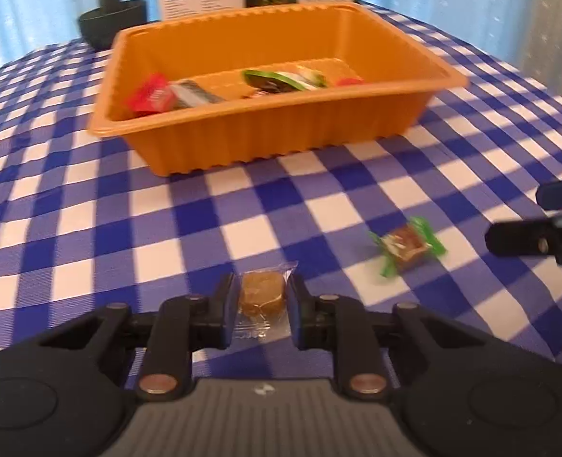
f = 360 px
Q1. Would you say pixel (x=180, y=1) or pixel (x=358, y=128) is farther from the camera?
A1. Pixel (x=180, y=1).

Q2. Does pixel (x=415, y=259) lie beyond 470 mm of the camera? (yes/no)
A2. No.

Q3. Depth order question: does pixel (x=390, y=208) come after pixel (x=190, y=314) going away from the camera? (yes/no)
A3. Yes.

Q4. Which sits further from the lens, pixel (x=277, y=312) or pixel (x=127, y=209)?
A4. Pixel (x=127, y=209).

